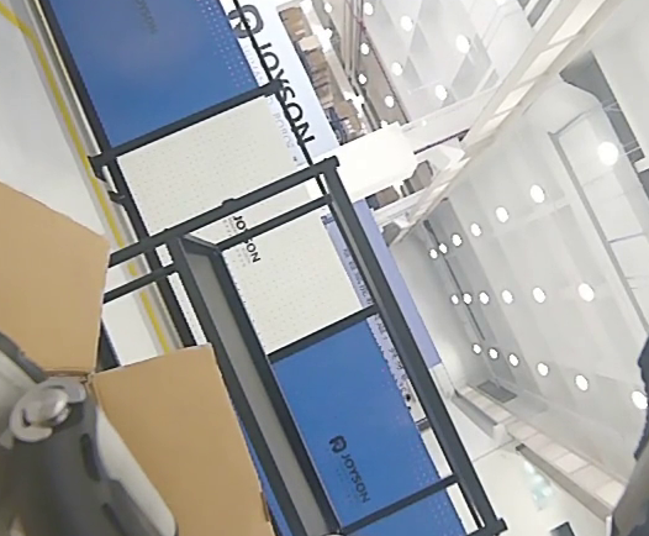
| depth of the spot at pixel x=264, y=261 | 3.3 m |
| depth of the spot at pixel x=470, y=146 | 6.1 m |
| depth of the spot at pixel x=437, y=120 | 5.8 m |
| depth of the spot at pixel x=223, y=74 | 3.4 m |
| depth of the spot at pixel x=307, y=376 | 3.3 m |
